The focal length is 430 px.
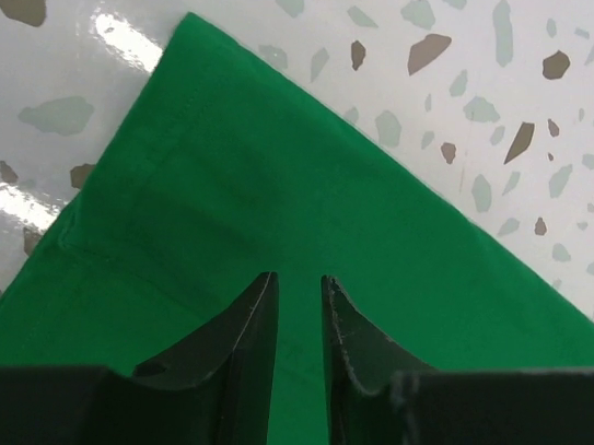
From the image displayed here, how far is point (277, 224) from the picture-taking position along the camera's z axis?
0.633ft

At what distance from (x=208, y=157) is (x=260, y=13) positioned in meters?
0.064

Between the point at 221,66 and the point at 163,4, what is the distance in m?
0.031

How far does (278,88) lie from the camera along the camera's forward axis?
0.179 metres

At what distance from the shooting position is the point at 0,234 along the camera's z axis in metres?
0.168

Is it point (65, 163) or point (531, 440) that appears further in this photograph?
point (65, 163)

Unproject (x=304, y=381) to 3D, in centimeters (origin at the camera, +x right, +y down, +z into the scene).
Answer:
(0.4, 8.0, 21.6)

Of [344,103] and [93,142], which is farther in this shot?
[344,103]

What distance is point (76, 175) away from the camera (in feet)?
0.559

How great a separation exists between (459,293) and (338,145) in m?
0.107

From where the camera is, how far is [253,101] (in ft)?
0.585

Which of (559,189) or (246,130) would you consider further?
(559,189)

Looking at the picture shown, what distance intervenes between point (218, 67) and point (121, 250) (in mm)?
84

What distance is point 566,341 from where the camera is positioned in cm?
25.6

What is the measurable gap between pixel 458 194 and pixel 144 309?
6.36 inches

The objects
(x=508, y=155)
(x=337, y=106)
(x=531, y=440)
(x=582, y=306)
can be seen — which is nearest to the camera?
(x=531, y=440)

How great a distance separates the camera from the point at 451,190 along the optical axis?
0.710 feet

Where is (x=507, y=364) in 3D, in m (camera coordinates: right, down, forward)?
(0.124, 0.084, 0.246)

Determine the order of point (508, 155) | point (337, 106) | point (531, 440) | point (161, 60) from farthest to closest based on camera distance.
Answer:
1. point (508, 155)
2. point (337, 106)
3. point (161, 60)
4. point (531, 440)

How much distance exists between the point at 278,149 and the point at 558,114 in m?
0.160

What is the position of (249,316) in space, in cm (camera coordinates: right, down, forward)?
(-1.1, 2.2, 10.3)

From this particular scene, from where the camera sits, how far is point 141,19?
6.49 inches

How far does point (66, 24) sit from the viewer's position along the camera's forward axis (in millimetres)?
159
